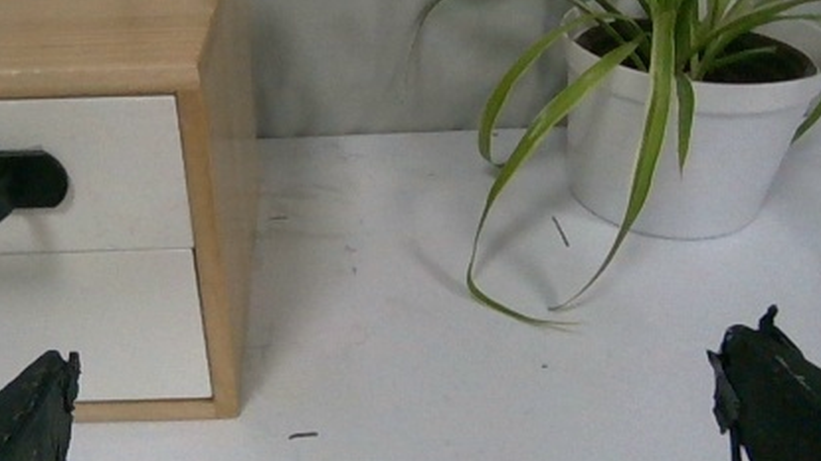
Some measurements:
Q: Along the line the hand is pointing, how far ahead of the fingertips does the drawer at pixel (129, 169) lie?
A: 22.8 cm
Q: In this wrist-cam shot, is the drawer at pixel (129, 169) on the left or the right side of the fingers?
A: left
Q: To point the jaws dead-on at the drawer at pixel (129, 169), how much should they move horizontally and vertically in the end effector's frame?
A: left: 8.3 cm, then down: 10.2 cm
